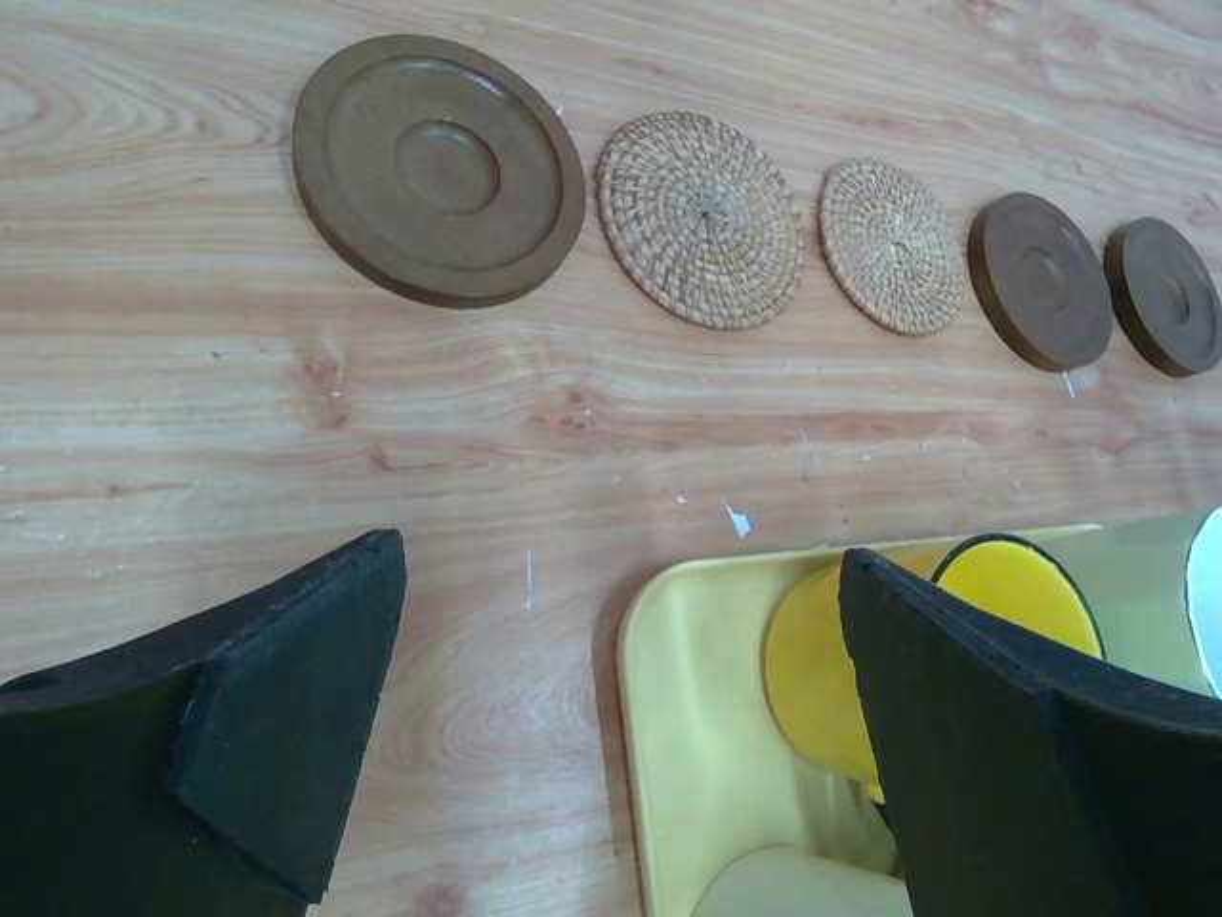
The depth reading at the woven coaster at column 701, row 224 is 332mm.
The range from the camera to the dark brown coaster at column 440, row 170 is 281mm.
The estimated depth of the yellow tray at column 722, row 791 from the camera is 272mm.
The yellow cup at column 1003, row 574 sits 254mm from the camera.
